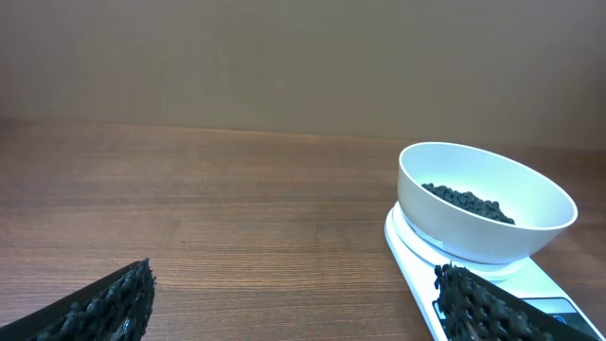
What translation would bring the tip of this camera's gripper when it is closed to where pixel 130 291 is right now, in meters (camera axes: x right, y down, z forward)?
(-0.046, -0.001, -0.013)

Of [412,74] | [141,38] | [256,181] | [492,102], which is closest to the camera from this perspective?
[256,181]

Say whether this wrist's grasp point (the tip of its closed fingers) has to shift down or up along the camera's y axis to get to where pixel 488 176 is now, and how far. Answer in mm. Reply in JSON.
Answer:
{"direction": "up", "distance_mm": 27}

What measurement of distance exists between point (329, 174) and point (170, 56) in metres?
0.343

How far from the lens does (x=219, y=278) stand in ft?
0.973

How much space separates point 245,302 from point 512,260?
0.808ft

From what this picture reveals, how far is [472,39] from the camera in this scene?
22.33 inches

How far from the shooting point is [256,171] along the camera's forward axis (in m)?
0.477

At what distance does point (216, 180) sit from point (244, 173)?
0.146 feet

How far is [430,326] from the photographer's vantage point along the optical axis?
0.260 metres

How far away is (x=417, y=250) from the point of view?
0.313 meters

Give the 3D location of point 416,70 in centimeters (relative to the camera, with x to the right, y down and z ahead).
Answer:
(21.4, -19.3, 58.6)

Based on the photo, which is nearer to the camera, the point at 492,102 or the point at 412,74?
the point at 412,74

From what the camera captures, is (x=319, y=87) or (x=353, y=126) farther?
(x=353, y=126)

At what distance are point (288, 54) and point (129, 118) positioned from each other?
32.3cm

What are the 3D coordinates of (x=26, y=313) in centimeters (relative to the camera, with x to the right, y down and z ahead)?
(-22.3, 11.4, 24.5)

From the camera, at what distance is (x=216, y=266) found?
0.308m

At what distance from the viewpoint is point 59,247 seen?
30.6cm

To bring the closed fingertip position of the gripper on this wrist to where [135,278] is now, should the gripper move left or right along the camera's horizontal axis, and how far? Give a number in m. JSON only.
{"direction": "left", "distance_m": 0.046}

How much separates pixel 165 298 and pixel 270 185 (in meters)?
0.214

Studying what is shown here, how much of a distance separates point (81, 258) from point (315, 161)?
0.345 meters

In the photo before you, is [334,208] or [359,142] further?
[359,142]

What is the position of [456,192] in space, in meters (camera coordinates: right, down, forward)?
(0.186, 0.026, 0.374)

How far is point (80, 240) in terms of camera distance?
0.317m

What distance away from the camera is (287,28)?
1.730ft

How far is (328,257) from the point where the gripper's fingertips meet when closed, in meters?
0.250

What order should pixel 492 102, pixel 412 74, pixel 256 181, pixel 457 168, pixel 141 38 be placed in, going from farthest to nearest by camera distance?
pixel 492 102 > pixel 412 74 > pixel 141 38 > pixel 256 181 > pixel 457 168
